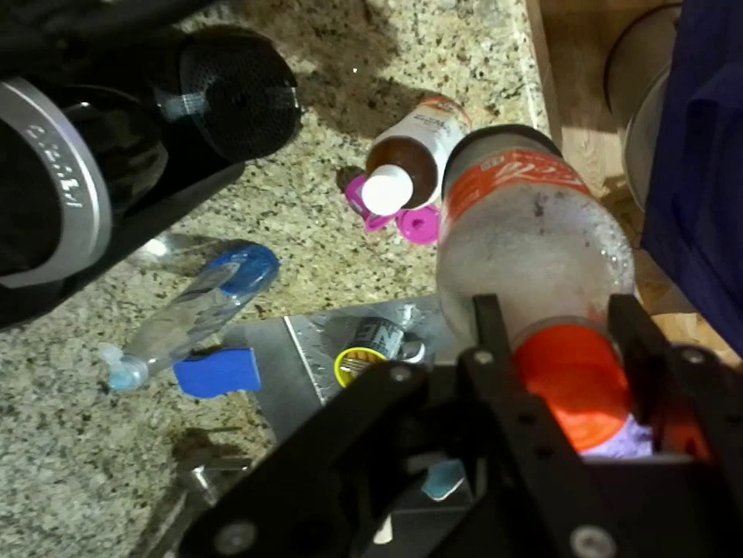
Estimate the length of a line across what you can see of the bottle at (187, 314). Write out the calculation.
Actual size ≈ 5.5 cm
Opposite edges: (174, 298), (205, 337)
Size in pixels = √((205 - 174)² + (337 - 298)²) = 50 px
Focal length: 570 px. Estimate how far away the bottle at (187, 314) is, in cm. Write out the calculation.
Distance from the camera = focal length · actual size / size in pixels = 570 · 5.5 / 50 = 62.7 cm
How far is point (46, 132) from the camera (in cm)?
30.7
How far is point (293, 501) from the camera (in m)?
0.085
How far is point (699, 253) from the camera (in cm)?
64.4
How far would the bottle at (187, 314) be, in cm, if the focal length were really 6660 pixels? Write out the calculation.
Distance from the camera = focal length · actual size / size in pixels = 6660 · 5.5 / 50 = 732.6 cm
